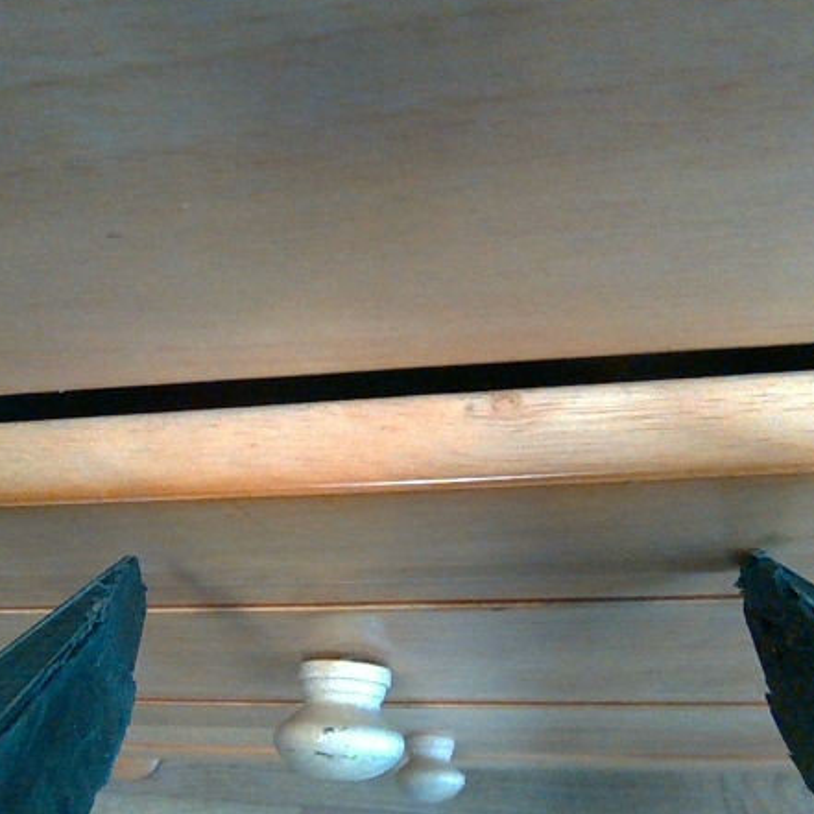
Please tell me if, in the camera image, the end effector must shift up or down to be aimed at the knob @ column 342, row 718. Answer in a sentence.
Nudge it down.

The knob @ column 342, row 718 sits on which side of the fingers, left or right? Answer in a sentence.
I'm going with left.

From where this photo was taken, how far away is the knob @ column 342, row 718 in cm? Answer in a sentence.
I'd say 13.0 centimetres.

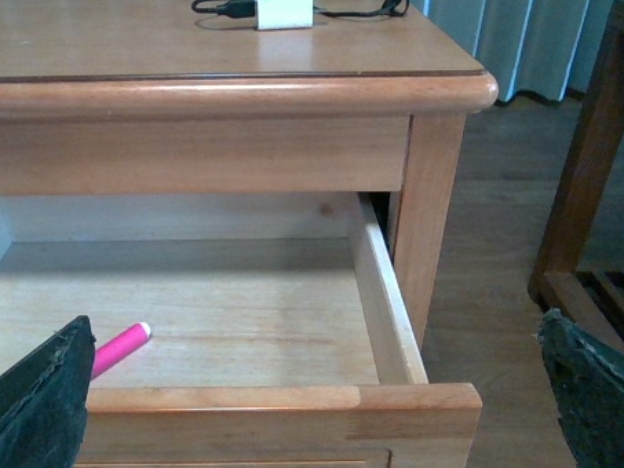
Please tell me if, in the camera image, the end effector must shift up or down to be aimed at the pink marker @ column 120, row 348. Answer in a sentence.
Nudge it down.

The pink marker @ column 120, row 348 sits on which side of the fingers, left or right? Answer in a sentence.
I'm going with left.

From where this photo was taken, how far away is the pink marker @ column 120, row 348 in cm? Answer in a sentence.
I'd say 42.6 centimetres.

